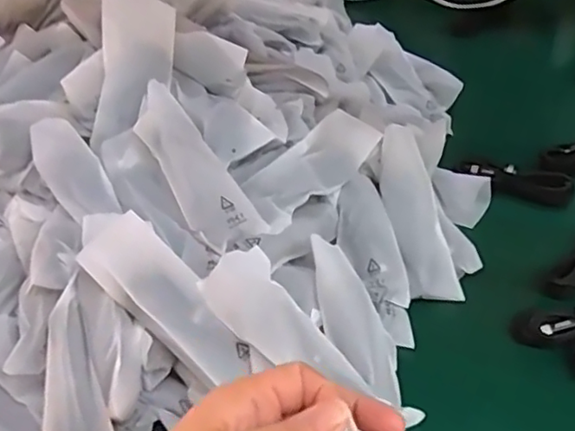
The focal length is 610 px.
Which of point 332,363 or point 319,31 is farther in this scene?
point 319,31

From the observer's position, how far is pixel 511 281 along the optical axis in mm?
538

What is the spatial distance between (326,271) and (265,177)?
0.091m

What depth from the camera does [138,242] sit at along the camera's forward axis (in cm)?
42.3

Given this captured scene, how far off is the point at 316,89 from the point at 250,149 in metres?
0.116

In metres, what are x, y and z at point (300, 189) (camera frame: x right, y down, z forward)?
(0.010, -0.021, 0.493)

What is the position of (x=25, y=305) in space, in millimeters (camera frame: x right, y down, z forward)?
(-191, 65, 444)

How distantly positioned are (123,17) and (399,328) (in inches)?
13.11

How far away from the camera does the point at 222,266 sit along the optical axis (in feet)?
1.403

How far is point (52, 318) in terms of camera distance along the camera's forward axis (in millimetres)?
420

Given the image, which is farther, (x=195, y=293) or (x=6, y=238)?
(x=6, y=238)

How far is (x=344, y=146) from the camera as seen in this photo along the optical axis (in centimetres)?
52.3

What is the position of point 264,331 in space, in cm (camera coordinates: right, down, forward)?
(-1.6, 8.1, 42.4)

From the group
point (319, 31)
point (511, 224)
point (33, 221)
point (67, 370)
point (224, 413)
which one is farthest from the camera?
point (319, 31)

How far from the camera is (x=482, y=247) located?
565mm

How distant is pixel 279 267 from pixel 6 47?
0.325 metres

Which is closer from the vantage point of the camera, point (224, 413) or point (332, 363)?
point (224, 413)

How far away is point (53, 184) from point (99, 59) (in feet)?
0.356

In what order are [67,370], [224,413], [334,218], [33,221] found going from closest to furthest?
1. [224,413]
2. [67,370]
3. [33,221]
4. [334,218]

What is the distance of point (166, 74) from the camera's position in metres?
0.508

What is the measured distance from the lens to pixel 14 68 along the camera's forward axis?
539 mm

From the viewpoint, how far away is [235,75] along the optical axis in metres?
0.517

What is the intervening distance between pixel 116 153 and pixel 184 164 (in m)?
0.063
